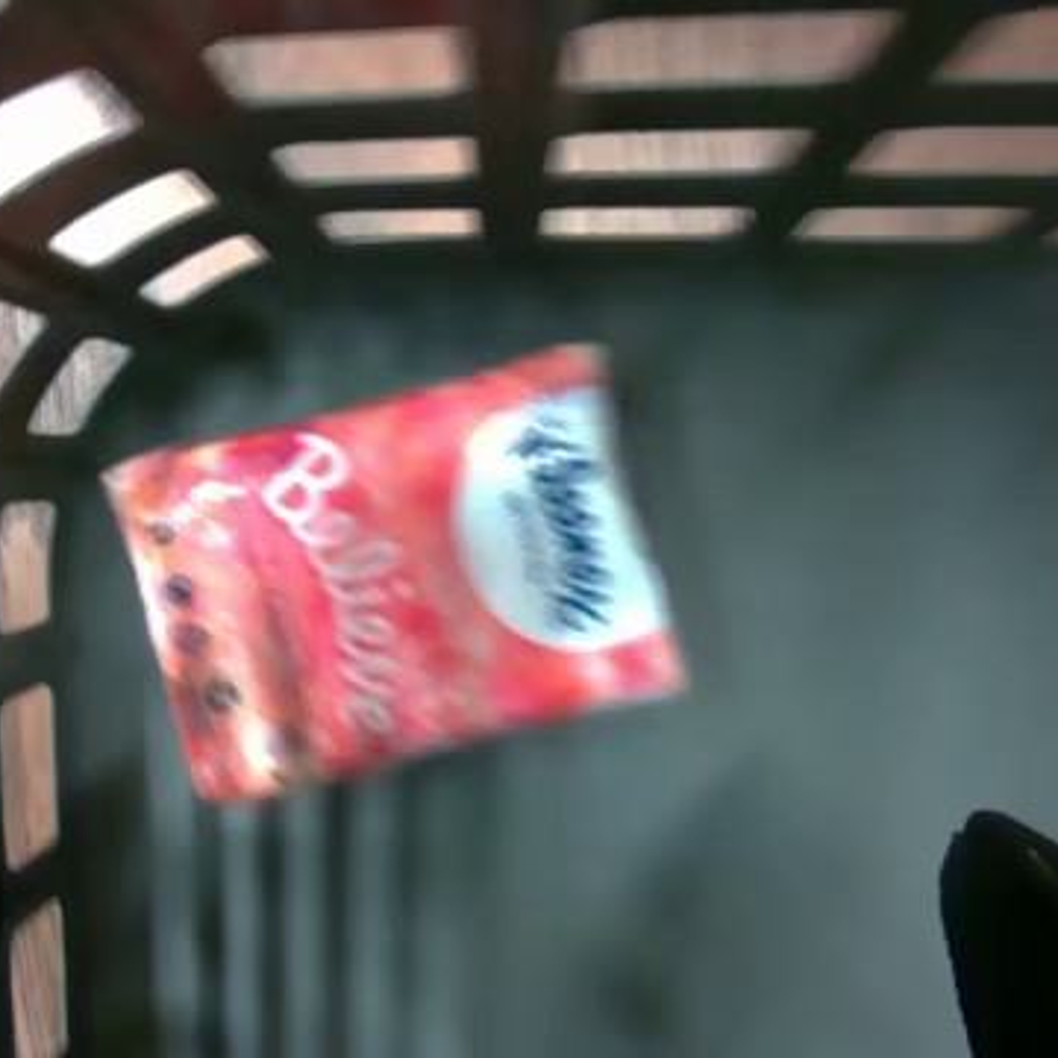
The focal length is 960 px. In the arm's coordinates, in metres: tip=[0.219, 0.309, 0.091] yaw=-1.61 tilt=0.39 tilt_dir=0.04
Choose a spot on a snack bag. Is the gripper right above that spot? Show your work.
Snack bag: pixel (398, 571)
Spot straight below the gripper: (482, 714)
Offset right in the image ≈ -0.014 m
Offset up in the image ≈ 0.022 m
Image right, in the arm's axes = (cos(yaw), sin(yaw)) = (cos(-1.61), sin(-1.61)) = (-0.039, -0.999)
Image up, in the arm's axes = (-sin(yaw), cos(yaw)) = (0.999, -0.039)
Move = offset right × image right + offset up × image up = -0.014 × (-0.039, -0.999) + 0.022 × (0.999, -0.039) = (0.023, 0.013) m
Target = tip + move = (0.219, 0.309) + (0.023, 0.013) = (0.242, 0.322) m
Length of the move = √(0.023² + 0.013²) = 0.026 m
Lined up (within 0.02 m)? 0.026 ≥ 0.02, so no
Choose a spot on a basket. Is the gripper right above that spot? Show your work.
Basket: pixel (1018, 424)
Spot straight below the gripper: (482, 714)
Offset right in the image ≈ 0.090 m
Offset up in the image ≈ 0.049 m
Image right, in the arm's axes = (cos(yaw), sin(yaw)) = (cos(-1.61), sin(-1.61)) = (-0.039, -0.999)
Image up, in the arm's axes = (-sin(yaw), cos(yaw)) = (0.999, -0.039)
Move = offset right × image right + offset up × image up = 0.090 × (-0.039, -0.999) + 0.049 × (0.999, -0.039) = (0.045, -0.092) m
Target = tip + move = (0.219, 0.309) + (0.045, -0.092) = (0.264, 0.217) m
Length of the move = √(0.045² + (-0.092)²) = 0.102 m
Lined up (within 0.02 m)? 0.102 ≥ 0.02, so no
